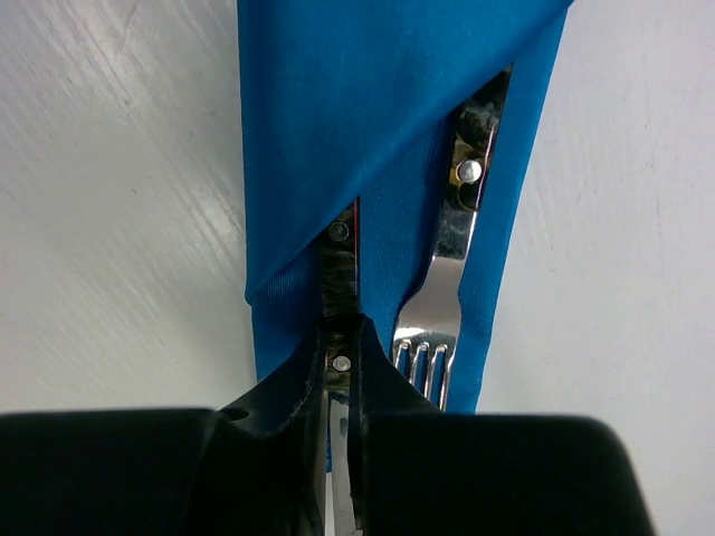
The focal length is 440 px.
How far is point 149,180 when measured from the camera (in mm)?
134

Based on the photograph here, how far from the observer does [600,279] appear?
174mm

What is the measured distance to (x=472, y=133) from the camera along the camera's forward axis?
0.124m

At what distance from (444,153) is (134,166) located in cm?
9.3

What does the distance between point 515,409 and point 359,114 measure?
158 mm

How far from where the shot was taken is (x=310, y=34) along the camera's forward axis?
100 mm

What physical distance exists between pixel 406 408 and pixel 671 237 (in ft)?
0.493

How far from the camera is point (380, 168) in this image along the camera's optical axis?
0.367 feet

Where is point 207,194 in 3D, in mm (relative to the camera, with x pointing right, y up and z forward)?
(-48, 24, 139)

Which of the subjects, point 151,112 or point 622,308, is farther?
point 622,308

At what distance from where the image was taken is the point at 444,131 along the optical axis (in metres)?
0.127

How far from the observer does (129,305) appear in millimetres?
153

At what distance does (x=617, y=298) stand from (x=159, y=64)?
18.5cm

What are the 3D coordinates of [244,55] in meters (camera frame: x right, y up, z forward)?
(-0.030, 0.056, 0.114)

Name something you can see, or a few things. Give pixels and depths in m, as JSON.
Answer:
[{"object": "fork", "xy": [441, 296], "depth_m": 0.150}, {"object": "napkin", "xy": [335, 101], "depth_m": 0.105}, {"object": "knife", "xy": [339, 251], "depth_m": 0.131}]

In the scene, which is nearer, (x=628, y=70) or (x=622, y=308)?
(x=628, y=70)

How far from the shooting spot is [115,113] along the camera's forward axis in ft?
0.408

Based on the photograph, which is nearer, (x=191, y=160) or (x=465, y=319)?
(x=191, y=160)
